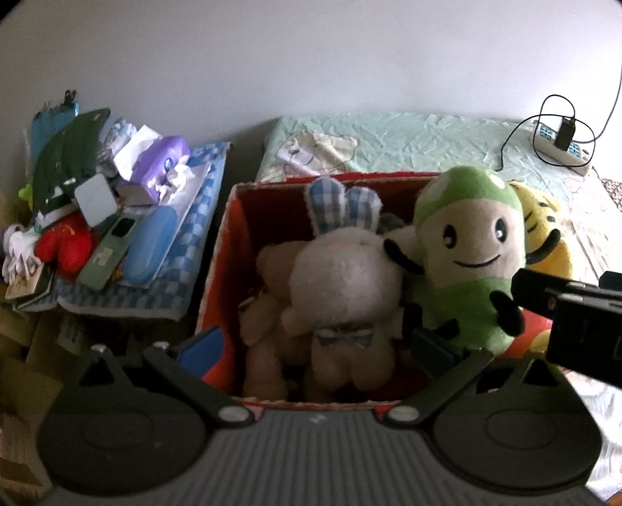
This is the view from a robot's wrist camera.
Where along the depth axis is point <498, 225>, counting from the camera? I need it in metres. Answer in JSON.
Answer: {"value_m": 0.145}
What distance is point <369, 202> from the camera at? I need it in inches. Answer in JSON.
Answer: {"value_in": 8.9}
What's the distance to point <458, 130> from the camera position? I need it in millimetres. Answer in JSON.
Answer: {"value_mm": 521}
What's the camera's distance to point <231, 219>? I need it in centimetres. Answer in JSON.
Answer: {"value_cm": 23.9}
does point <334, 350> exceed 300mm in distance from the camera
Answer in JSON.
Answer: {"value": false}
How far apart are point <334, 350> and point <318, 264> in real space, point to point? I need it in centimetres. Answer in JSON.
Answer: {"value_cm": 6.1}
